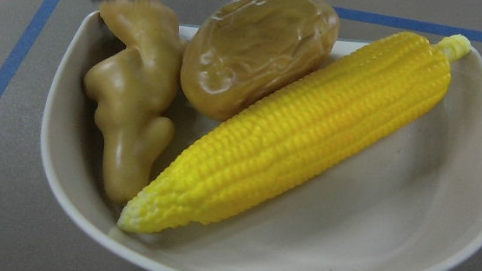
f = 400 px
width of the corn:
4.3 cm
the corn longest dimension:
20.7 cm
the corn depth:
18.6 cm
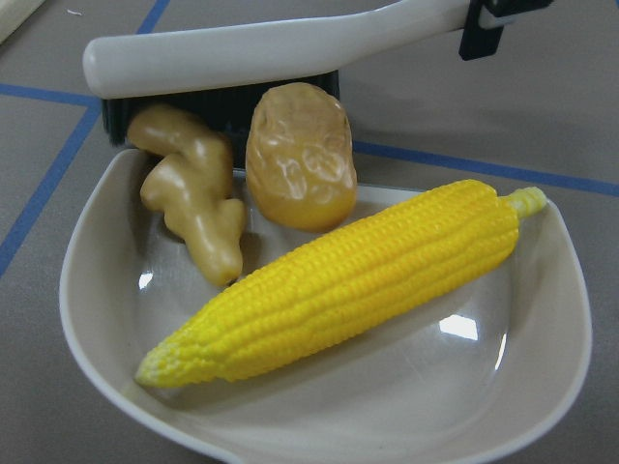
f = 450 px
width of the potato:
5.0 cm
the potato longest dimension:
7.1 cm
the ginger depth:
21.8 cm
